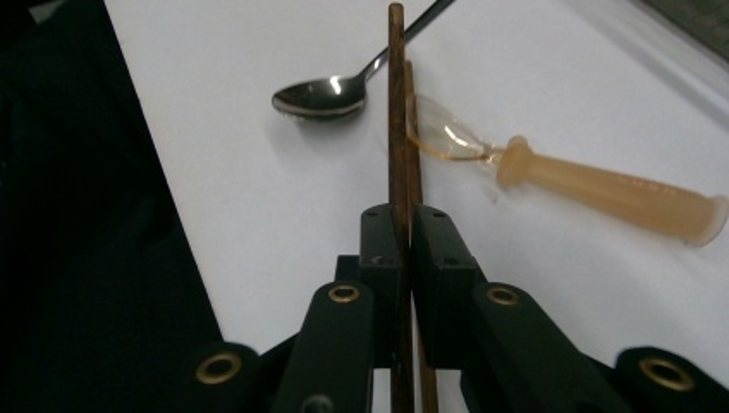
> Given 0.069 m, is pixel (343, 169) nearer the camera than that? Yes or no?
No
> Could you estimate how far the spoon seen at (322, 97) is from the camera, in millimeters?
Roughly 168 mm
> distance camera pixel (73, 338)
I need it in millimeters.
Roughly 205 mm
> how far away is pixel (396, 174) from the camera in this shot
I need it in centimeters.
Roughly 11.1 cm
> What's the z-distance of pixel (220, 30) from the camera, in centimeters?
Roughly 21.7 cm
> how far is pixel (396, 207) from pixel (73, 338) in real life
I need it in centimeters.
Roughly 21.0 cm
